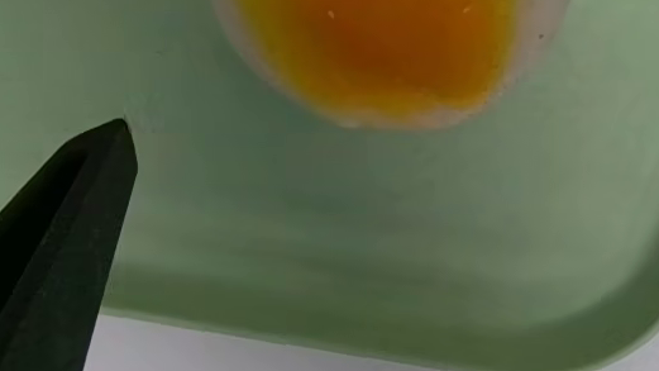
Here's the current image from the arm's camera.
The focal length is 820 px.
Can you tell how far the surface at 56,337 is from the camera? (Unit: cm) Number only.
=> 9.2
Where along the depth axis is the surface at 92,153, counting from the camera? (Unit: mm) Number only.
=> 108
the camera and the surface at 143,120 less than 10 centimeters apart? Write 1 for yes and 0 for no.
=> 0
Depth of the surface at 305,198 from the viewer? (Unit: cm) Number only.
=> 19.3
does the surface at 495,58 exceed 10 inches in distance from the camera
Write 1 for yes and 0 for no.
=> 0
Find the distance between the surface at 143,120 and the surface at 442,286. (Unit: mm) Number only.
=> 82
